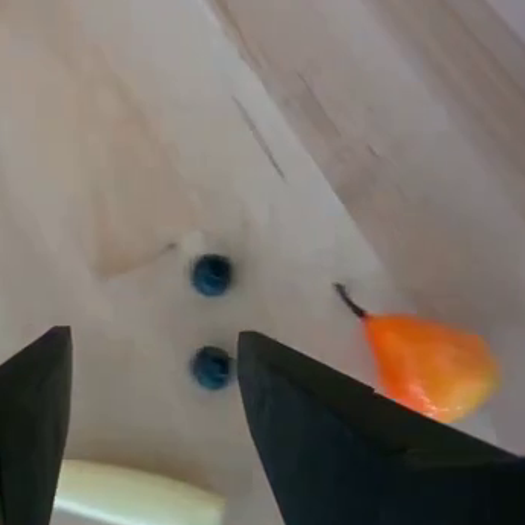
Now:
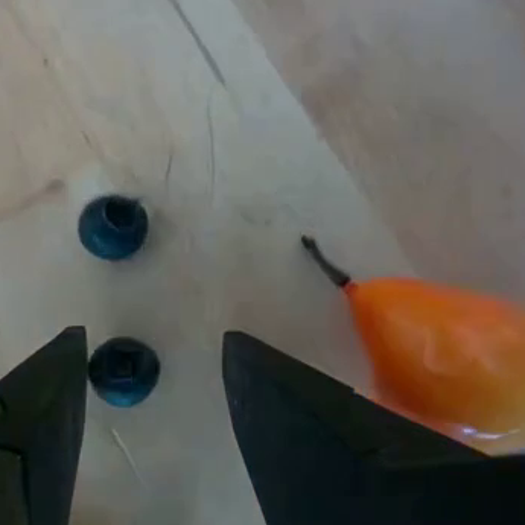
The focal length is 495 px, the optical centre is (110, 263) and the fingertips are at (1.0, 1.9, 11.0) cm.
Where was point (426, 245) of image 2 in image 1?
[419, 291]
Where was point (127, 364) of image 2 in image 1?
[216, 363]
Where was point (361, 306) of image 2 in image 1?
[372, 331]
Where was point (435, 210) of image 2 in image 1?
[425, 268]
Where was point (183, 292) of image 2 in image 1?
[254, 318]
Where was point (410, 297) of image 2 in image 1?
[402, 327]
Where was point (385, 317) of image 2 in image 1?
[385, 338]
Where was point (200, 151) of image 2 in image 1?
[267, 226]
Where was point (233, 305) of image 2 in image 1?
[287, 326]
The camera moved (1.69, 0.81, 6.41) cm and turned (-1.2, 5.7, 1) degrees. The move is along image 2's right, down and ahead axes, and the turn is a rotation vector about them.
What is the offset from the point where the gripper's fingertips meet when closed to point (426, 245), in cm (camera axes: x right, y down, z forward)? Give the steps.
Same point in image 1: (419, 291)
Lens distortion: small
Without the rotation = (419, 291) rotated by (1.2, -5.7, -1) degrees = (354, 275)
Disparity in x = 354 − 426 = -72 px
Pixels from centre = 354 − 110 = 244 px
Depth = (focal length × move right − pixels from centre × move ahead) / disparity = (495 × 1.69 − 244 × 6.41) / (-72) = (836.55 − 1564.04) / (-72) = -727.49 / (-72) = 10.1 cm
Right of the camera = (x − centre x) × depth / focal length = (426 − 110) × 10.1 / 495 = 6.4 cm
Down from the camera = (y − centre y) × depth / focal length = (245 − 263) × 10.1 / 495 = -0.4 cm
Offset = (right, down, depth) − fingertips = (6.4, -0.4, 10.1) − (1.0, 1.9, 11.0) = (5.4, -2.3, -0.9) cm
Between the fingers? no
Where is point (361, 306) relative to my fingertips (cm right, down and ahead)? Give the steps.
Same point in image 1: (372, 331)
Lens distortion: small
Without the rotation = (372, 331) rotated by (1.2, -5.7, -1) degrees = (312, 314)
Disparity in x = 312 − 361 = -49 px
Pixels from centre = 312 − 110 = 202 px
Depth = (focal length × move right − pixels from centre × move ahead) / disparity = (495 × 1.69 − 202 × 6.41) / (-49) = (836.55 − 1294.82) / (-49) = -458.27 / (-49) = 9.4 cm
Right of the camera = (x − centre x) × depth / focal length = (361 − 110) × 9.4 / 495 = 4.8 cm
Down from the camera = (y − centre y) × depth / focal length = (306 − 263) × 9.4 / 495 = 0.8 cm
Offset = (right, down, depth) − fingertips = (4.8, 0.8, 9.4) − (1.0, 1.9, 11.0) = (3.8, -1.1, -1.6) cm
Between the fingers? maybe
